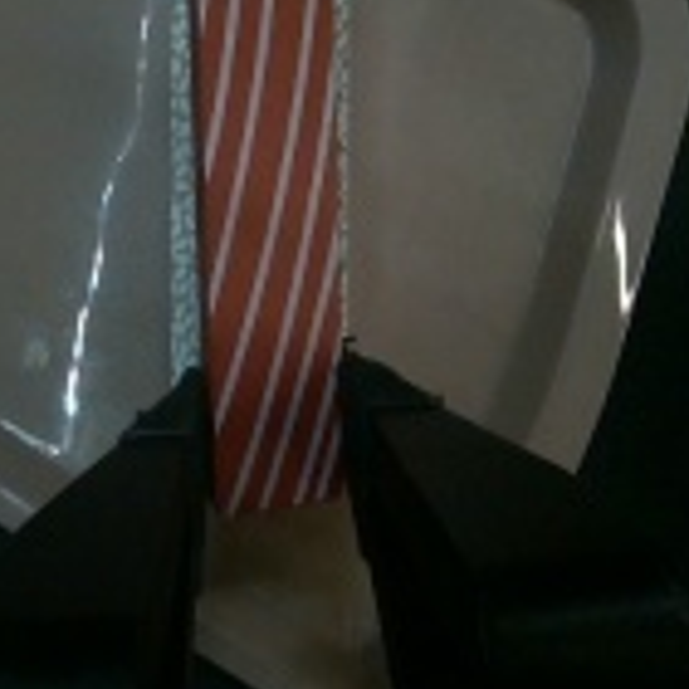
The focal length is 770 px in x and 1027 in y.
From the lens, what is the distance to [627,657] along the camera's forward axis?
77 mm

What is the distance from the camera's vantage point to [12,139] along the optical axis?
0.556 ft

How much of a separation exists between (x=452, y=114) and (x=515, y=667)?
122 millimetres

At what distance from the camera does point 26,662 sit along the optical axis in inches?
2.74

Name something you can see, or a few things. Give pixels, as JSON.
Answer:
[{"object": "salmon", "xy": [280, 197]}]

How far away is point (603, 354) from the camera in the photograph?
0.177m

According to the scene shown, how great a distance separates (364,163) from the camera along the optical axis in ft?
0.586

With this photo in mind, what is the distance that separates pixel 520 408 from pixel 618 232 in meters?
0.036

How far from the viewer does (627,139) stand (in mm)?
176

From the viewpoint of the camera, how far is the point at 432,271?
7.15 inches

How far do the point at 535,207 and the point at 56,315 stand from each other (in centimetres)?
11.3

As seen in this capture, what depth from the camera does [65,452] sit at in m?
0.175

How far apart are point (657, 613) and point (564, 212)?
11.5cm

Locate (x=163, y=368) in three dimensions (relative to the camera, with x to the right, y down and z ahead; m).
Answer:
(-0.042, 0.004, 0.176)

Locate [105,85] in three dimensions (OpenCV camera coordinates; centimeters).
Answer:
(-5.6, -4.5, 17.1)
